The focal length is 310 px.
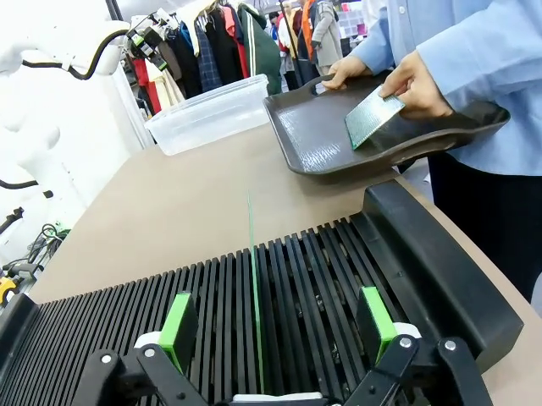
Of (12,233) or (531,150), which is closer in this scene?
(531,150)

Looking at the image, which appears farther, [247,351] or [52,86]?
[52,86]

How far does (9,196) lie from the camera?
120.3cm

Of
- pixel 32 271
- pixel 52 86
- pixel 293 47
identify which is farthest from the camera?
pixel 293 47

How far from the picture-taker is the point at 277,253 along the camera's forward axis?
265 millimetres

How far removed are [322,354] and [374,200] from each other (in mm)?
135

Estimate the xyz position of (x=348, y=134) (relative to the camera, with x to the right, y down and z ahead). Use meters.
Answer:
(0.110, -0.109, 0.419)

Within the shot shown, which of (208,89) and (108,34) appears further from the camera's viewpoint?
(208,89)

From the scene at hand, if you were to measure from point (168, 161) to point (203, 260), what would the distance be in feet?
1.55

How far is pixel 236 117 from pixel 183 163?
0.550ft

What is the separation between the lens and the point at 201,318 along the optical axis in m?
0.22

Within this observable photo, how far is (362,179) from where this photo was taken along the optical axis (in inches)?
14.49

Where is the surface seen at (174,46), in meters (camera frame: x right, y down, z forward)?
(-0.612, -1.040, 1.673)

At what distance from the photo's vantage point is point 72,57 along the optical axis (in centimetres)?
71.2

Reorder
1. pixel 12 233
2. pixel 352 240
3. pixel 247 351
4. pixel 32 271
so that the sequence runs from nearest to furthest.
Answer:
pixel 247 351 < pixel 352 240 < pixel 32 271 < pixel 12 233

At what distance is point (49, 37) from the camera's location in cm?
63.6

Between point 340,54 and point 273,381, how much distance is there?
340.1 cm

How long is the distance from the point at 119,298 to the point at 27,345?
0.14 metres

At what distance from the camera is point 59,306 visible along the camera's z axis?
0.28 m

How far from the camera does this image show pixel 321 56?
291.3cm

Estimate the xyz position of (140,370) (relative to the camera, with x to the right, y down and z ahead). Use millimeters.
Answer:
(-45, 54, 87)

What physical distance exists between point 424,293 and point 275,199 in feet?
0.81

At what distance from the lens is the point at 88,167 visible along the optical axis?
6.041ft
